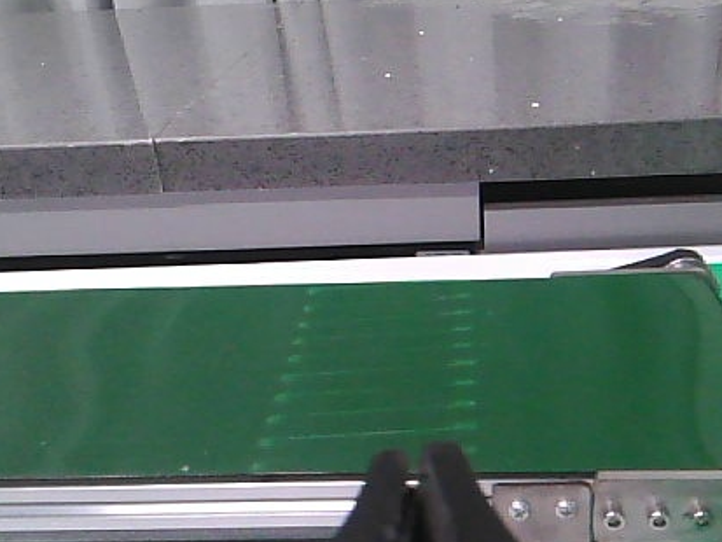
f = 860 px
### Find the depth of the spot at pixel column 429, row 348.
A: 1.955 meters
B: 0.644 meters
C: 1.122 meters
D: 0.369 meters
D

### What depth does the camera see the spot at pixel column 577, row 205 at?
A: 0.600 meters
B: 1.881 meters
C: 1.063 meters
D: 3.331 meters
A

### What is the distance between the spot at pixel column 303, row 390 and the spot at pixel column 6, row 145, measured point to point?
A: 0.684 meters
B: 0.187 meters
C: 0.098 meters
D: 0.358 meters
D

### How far would I have to move to get from the spot at pixel column 144, row 362 to the spot at pixel column 577, row 205 in a straight line?
A: 0.342 meters
B: 0.215 meters
C: 0.545 meters
A

### Based on this photo, what's the distance between the spot at pixel column 448, row 189 and the spot at pixel column 235, row 397?
A: 0.137 meters
B: 0.295 meters
B

### Would the spot at pixel column 448, row 189 be farther from the viewpoint than the spot at pixel column 144, row 362?
A: Yes
B: No
A

